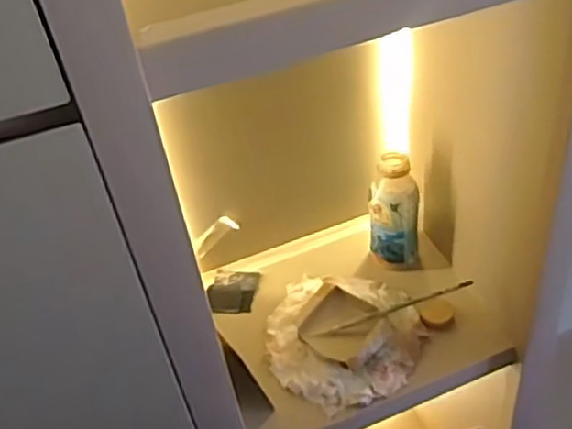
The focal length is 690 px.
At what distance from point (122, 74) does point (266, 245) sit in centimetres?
54.6

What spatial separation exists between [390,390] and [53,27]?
537 millimetres

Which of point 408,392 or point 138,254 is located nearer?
point 138,254

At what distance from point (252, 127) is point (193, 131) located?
75 millimetres

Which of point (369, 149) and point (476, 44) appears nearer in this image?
point (476, 44)

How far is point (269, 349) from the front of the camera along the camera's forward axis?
0.805m

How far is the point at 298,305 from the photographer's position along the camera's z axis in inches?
32.85

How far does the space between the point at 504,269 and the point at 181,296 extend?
1.337 feet

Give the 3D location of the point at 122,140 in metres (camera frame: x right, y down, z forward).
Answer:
(-0.097, -0.044, 0.413)

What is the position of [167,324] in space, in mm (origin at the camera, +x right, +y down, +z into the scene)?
(-90, 84, 524)

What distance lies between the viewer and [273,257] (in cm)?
92.5

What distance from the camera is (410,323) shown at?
2.650 ft

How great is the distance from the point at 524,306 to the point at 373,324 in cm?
17.1

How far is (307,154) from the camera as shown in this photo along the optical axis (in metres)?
0.873

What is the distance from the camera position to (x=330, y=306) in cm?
81.7

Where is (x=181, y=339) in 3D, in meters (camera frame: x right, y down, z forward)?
(-0.082, 0.098, 0.541)

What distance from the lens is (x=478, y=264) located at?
2.590ft

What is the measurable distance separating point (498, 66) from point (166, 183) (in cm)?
39.2

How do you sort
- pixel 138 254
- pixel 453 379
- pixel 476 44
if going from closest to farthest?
pixel 138 254
pixel 476 44
pixel 453 379

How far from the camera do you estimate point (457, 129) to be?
0.756m

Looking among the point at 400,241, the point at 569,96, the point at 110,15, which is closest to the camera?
the point at 110,15

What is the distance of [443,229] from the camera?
2.910 feet
